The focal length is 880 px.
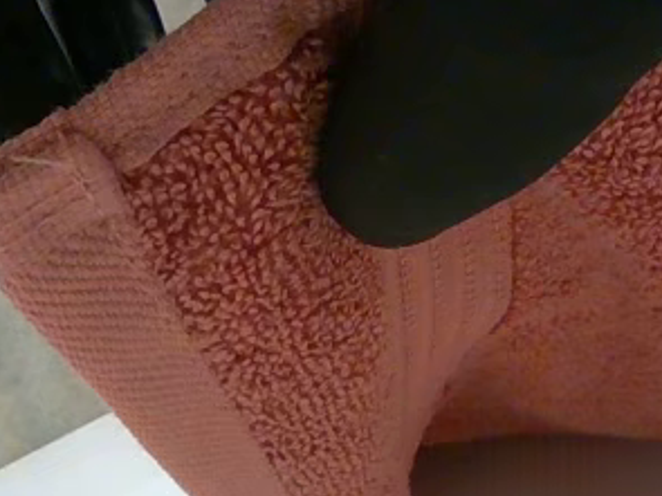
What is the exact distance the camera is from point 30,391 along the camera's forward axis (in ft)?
2.14

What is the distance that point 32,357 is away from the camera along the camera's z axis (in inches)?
25.54

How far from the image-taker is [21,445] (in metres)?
0.66

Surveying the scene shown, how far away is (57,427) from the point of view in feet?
2.17
